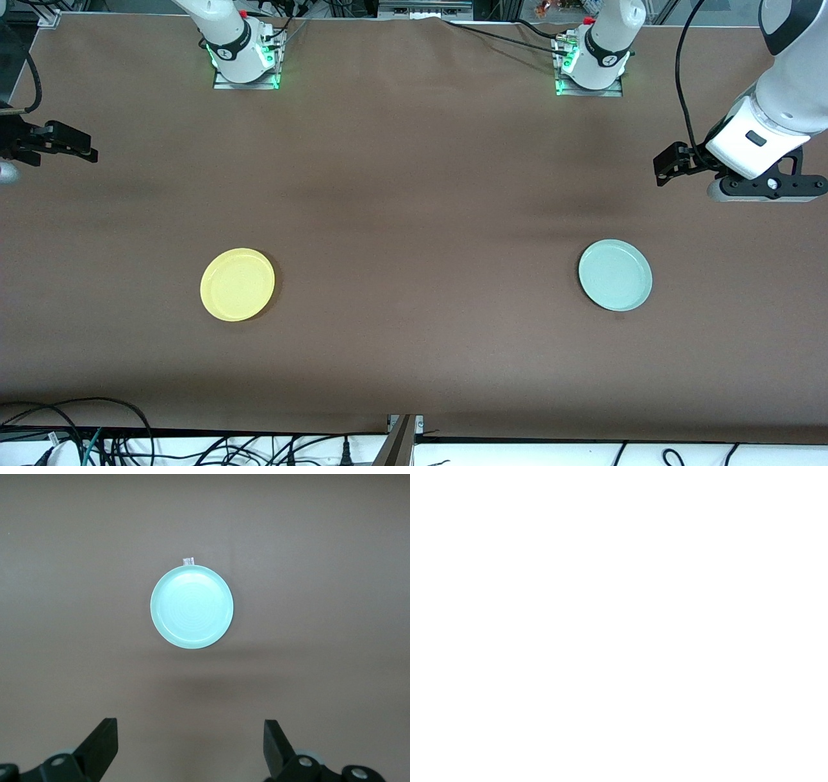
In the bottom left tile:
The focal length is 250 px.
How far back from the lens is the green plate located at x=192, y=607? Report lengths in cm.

around 56.3 cm

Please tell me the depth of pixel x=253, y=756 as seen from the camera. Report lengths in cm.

around 59.8 cm

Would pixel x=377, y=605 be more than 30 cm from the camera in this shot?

yes

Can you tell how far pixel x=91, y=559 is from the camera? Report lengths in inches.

around 22.3 in

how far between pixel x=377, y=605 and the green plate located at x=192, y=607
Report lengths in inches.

around 15.9 in

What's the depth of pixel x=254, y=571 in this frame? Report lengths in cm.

around 54.5 cm

